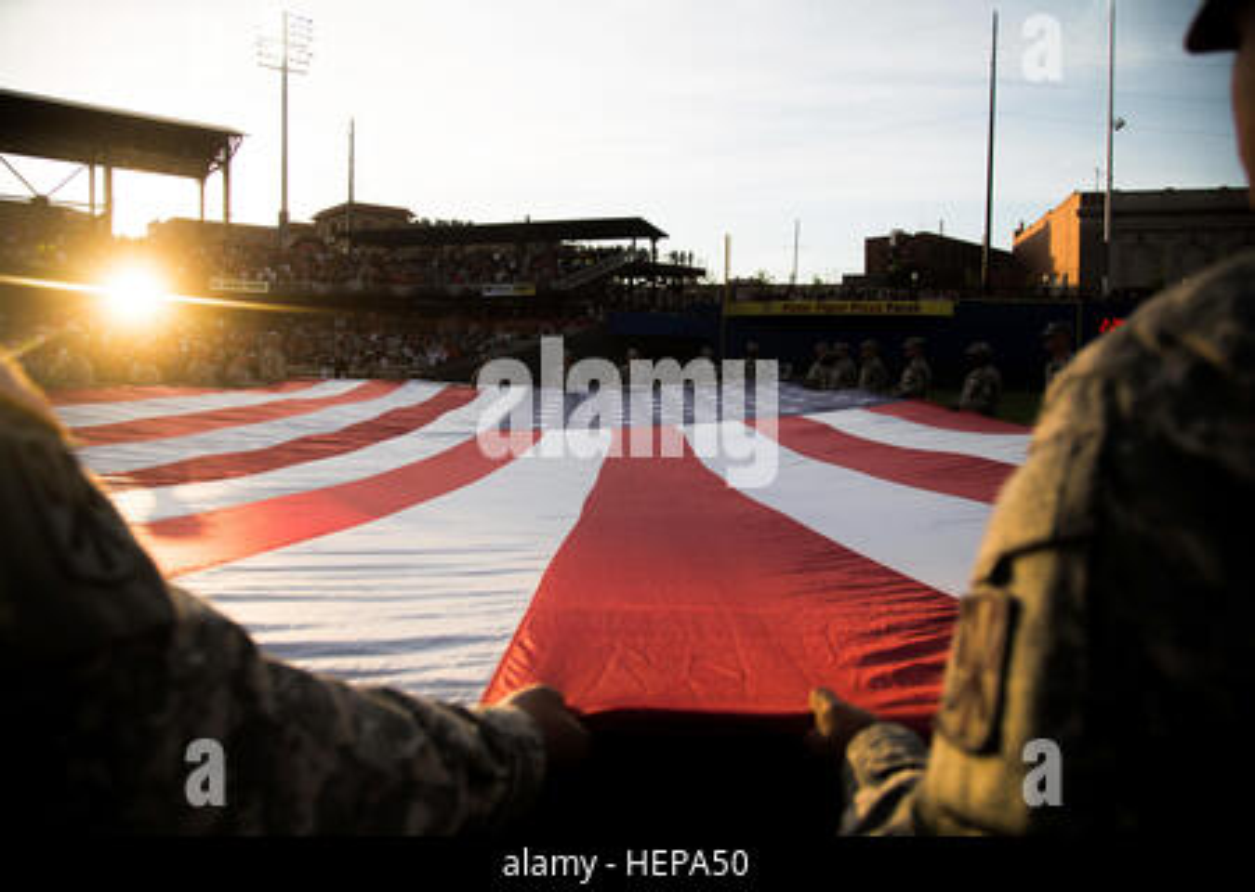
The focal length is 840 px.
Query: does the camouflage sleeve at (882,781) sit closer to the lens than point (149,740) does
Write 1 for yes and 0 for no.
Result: 0
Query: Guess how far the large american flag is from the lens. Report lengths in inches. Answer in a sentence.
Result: It's roughly 81.3 inches from the lens.
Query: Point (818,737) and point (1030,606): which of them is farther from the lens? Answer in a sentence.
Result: My answer is point (818,737).
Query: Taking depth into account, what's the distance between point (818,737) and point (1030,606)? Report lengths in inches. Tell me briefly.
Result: Best guess: 17.9 inches.
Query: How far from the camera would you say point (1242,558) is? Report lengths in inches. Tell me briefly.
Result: About 26.3 inches.
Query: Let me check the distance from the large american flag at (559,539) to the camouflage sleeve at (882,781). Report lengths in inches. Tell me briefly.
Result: approx 47.7 inches
